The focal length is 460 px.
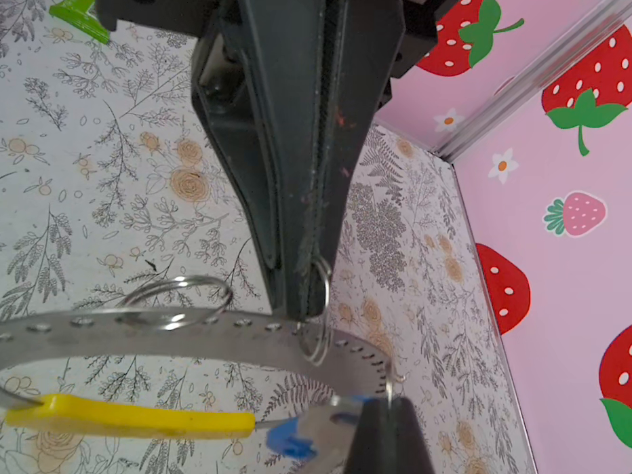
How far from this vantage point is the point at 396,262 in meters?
0.62

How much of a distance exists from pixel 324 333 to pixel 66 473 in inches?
11.16

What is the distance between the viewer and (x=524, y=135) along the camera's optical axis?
29.77 inches

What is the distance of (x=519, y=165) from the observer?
0.75 m

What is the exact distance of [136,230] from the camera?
1.421ft

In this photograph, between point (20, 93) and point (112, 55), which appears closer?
point (20, 93)

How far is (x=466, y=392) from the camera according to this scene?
0.58 meters

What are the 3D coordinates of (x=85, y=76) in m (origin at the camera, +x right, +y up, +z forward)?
(-0.222, 0.152, 0.473)

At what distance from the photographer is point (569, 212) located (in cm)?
65.5

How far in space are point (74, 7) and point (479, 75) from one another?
23.81 inches

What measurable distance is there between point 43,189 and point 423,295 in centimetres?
43.5

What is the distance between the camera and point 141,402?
37.7cm

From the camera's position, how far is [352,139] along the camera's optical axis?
4.61 inches

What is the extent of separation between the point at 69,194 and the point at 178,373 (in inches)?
6.50

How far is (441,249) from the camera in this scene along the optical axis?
69.7cm

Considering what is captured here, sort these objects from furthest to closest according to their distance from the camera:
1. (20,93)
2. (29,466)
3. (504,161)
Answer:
(504,161)
(20,93)
(29,466)

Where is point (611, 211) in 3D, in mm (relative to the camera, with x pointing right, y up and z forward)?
(428, 33, 600)

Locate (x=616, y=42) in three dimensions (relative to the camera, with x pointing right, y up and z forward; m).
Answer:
(0.488, 0.293, 0.639)

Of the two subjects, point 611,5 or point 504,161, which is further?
point 504,161

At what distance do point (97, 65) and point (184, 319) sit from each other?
454mm

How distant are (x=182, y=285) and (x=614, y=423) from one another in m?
0.53

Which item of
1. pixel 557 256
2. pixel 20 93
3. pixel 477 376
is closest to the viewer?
pixel 20 93
